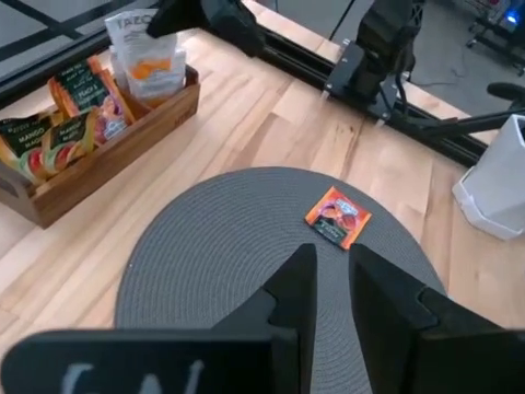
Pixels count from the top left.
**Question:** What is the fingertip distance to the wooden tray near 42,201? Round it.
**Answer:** 0.32 m

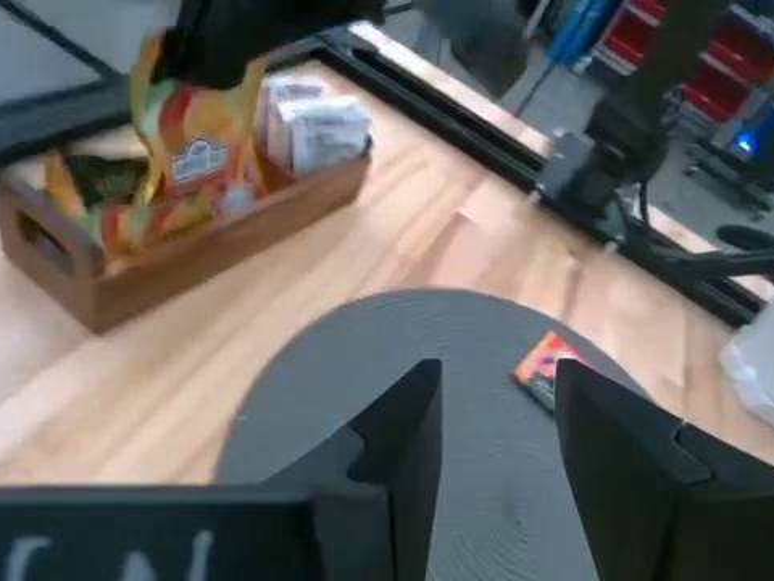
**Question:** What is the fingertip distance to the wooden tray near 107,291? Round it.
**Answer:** 0.25 m

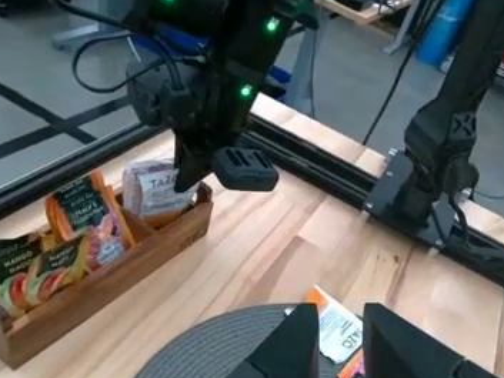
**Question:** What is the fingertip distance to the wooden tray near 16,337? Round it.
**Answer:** 0.33 m

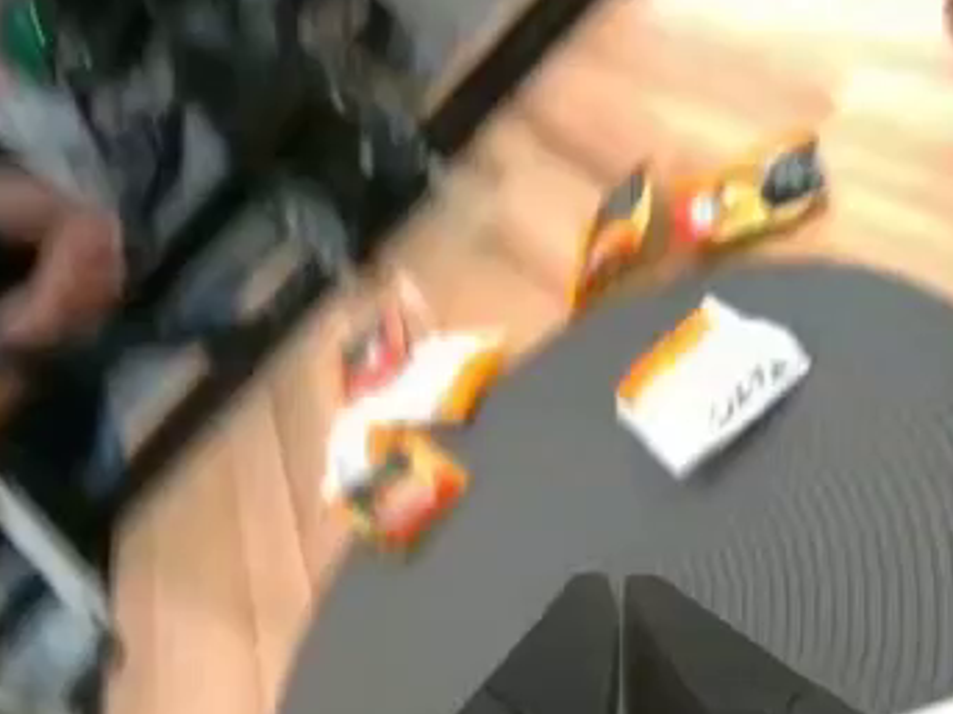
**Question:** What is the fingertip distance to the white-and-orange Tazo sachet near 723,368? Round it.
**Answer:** 0.26 m

